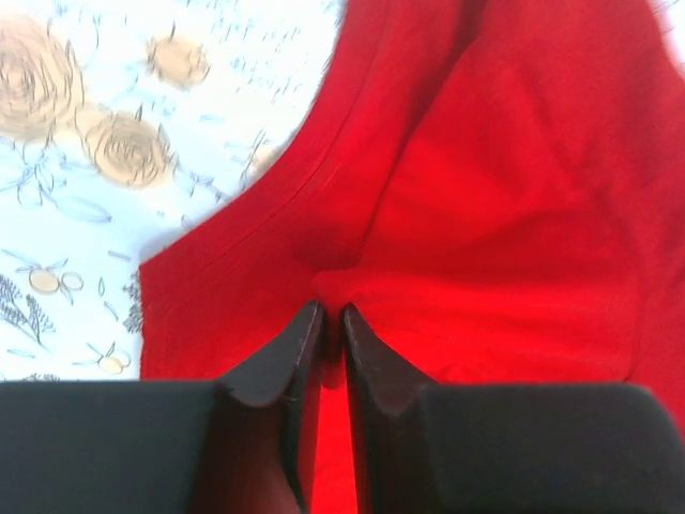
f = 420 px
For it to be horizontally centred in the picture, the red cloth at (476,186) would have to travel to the left.
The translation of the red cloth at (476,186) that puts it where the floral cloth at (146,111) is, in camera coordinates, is 12.9 cm to the left, 2.4 cm up and 2.3 cm back.
